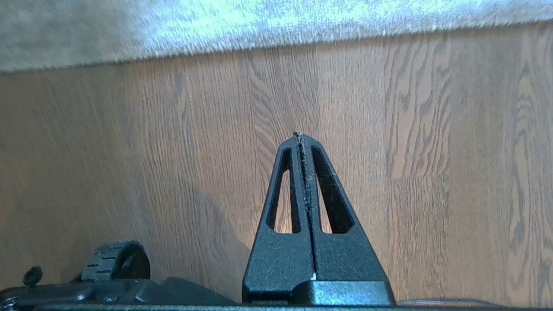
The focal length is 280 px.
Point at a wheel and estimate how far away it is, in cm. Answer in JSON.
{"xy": [119, 261], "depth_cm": 48.9}
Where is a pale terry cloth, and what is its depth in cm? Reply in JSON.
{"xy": [58, 33], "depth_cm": 50.5}
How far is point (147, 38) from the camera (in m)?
0.502
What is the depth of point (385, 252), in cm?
56.3
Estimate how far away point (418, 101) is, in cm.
51.9
